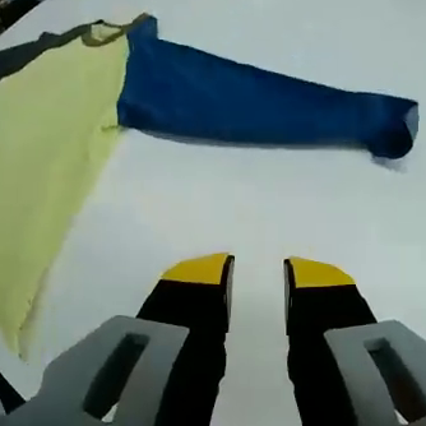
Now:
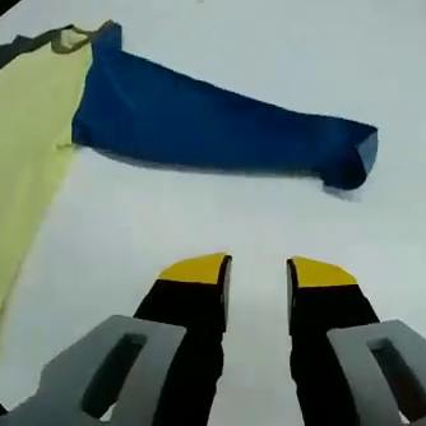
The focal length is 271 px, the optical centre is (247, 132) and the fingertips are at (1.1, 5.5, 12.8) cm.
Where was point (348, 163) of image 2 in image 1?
[394, 133]
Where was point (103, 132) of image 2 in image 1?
[150, 113]
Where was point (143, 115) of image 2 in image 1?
[192, 95]
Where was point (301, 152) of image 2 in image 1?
[347, 126]
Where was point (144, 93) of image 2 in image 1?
[191, 76]
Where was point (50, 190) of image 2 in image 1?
[95, 170]
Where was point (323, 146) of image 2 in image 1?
[368, 119]
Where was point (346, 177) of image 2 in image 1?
[392, 146]
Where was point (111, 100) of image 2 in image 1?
[155, 83]
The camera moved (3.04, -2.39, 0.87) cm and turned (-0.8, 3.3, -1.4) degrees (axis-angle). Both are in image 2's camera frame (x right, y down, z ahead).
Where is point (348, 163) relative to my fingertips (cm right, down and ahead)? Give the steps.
Match in image 1: (394, 133)
Lens distortion: large, but it has little effect on this depth
Corrected for the turn = (394, 133) rotated by (0.8, -3.3, 1.4) degrees = (374, 133)
Shift in y = 133 - 163 = -30 px
Pixels from centre = 133 - 132 = 1 px
Depth = (focal length × move down - pixels from centre × move ahead) / shift = (271 × (-2.39) - 1 × 0.87) / (-30) = (-647.69 - 0.87) / (-30) = -648.56 / (-30) = 21.6 cm
Right of the camera ≈ 8.5 cm
Down from the camera ≈ 2.6 cm
From the fingertips = (right, down, depth) - fingertips = (8.5, 2.6, 21.6) - (1.1, 5.5, 12.8) = (7.4, -2.9, 8.8) cm
Between the fingers? no
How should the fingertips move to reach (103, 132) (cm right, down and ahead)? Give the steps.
Match in image 1: (150, 113)
Lens distortion: too large to triangulate
Estimated depth ≈ 23.1 cm
Right of the camera ≈ -13.6 cm
Down from the camera ≈ -0.1 cm
From the fingertips = (right, down, depth) - fingertips = (-13.6, -0.1, 23.1) - (1.1, 5.5, 12.8) = (-14.7, -5.6, 10.3) cm
Between the fingers? no
